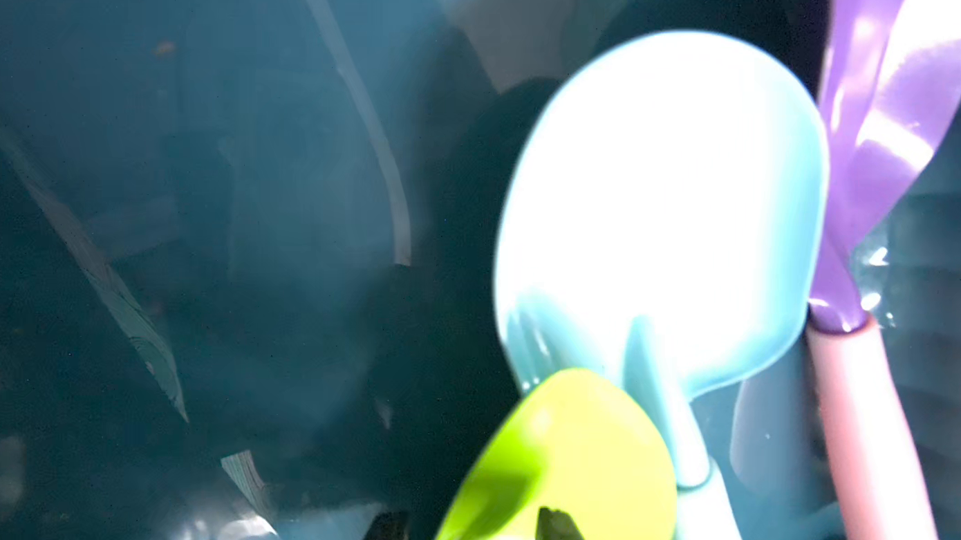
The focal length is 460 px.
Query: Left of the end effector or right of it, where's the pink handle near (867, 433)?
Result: right
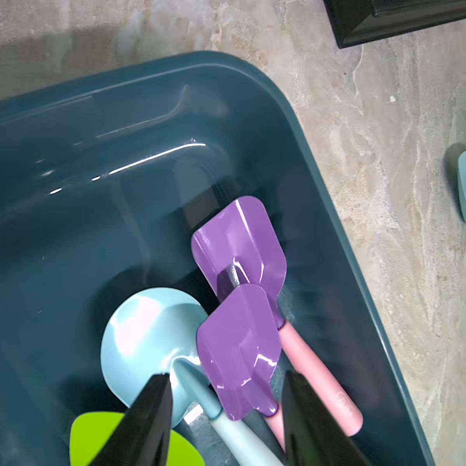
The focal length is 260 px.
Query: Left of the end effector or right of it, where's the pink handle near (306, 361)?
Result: right
